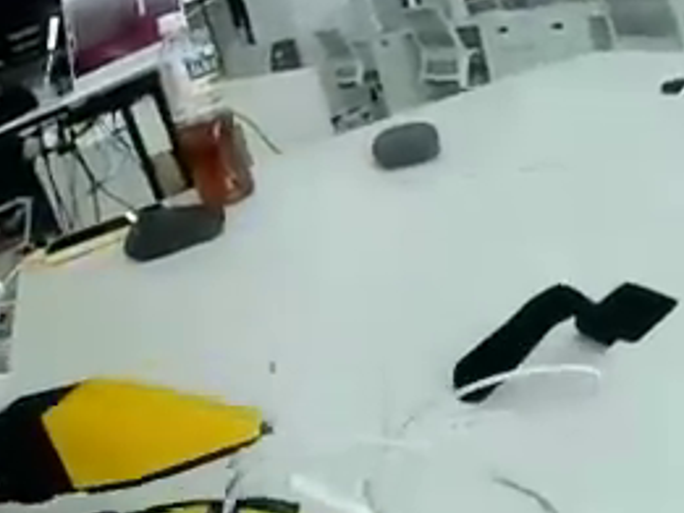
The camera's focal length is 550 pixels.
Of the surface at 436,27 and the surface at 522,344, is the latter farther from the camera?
no
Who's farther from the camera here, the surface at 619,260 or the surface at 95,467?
the surface at 619,260
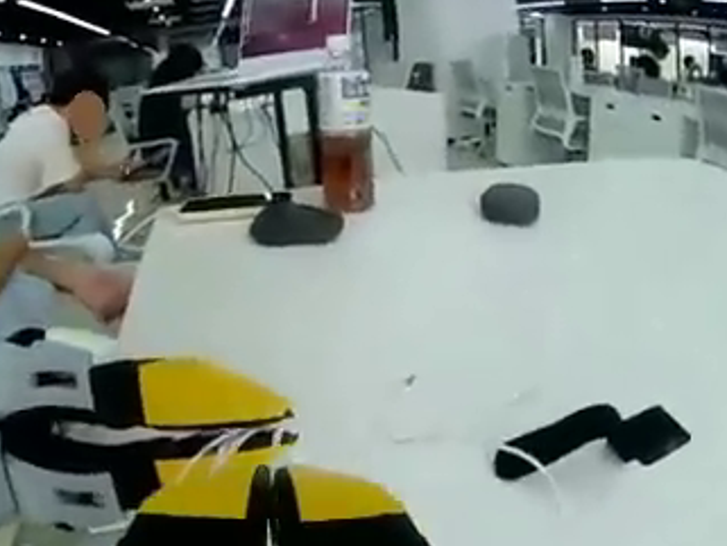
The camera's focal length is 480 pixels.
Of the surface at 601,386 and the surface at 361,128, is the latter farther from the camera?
yes
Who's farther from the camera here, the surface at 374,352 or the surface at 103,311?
the surface at 103,311
